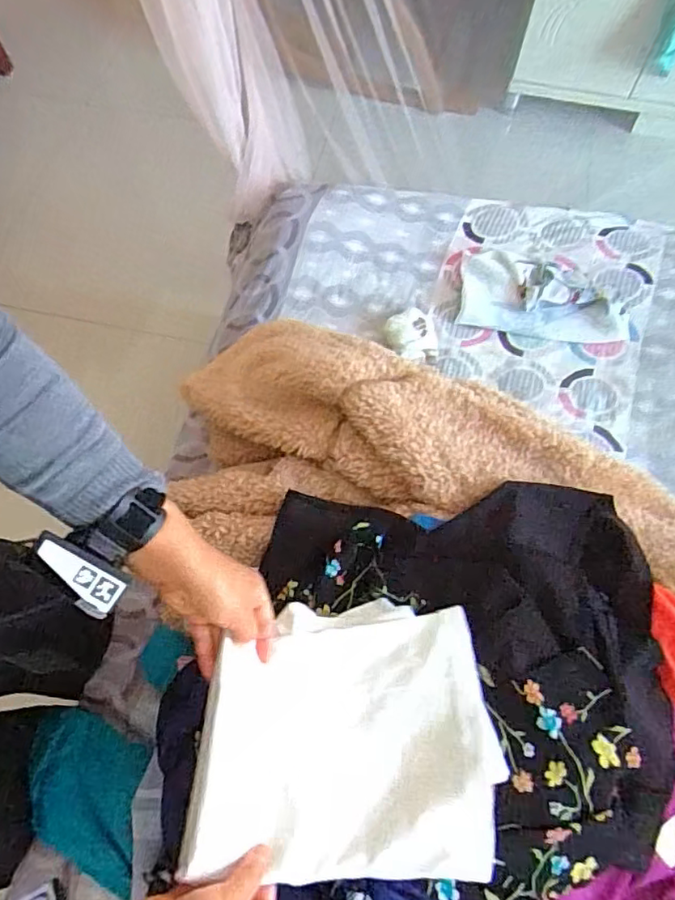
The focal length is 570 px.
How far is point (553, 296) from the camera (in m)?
0.861
